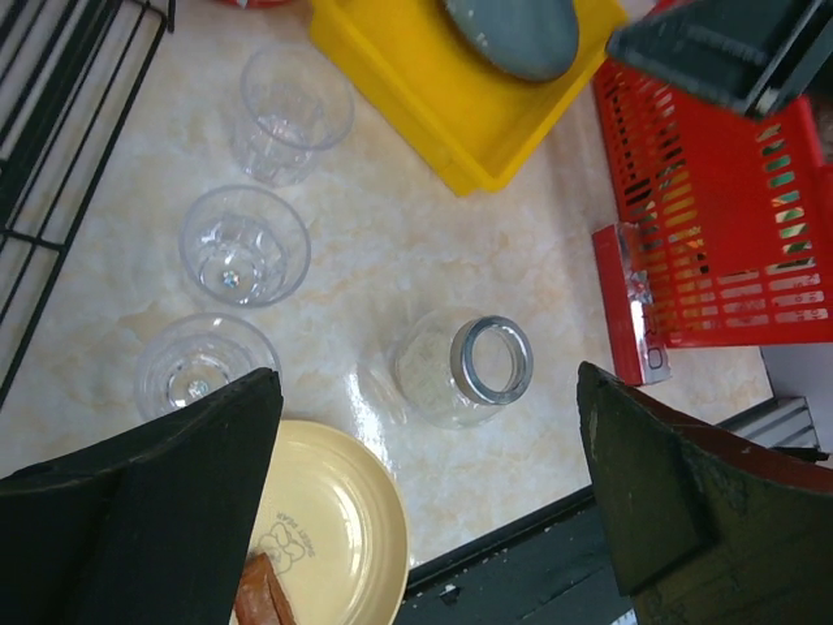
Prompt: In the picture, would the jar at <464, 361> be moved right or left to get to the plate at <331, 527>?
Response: Left

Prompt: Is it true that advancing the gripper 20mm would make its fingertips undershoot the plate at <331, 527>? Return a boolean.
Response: True

